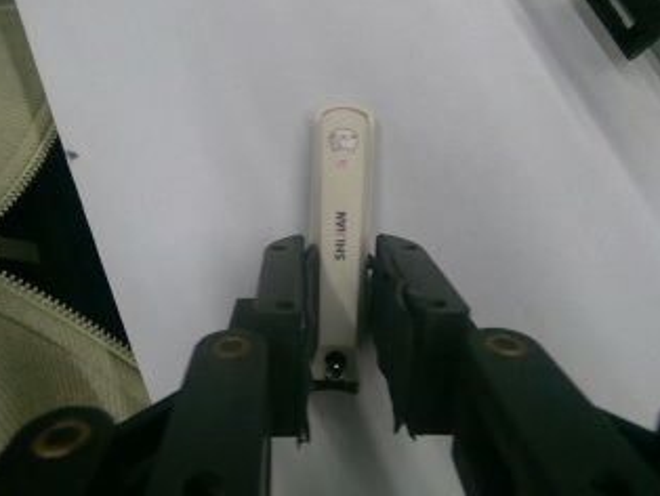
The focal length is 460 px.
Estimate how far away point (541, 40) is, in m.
0.123
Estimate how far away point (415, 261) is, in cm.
8.5
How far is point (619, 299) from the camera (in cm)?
10.9
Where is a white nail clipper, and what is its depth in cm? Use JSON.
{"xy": [345, 122], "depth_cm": 10.8}
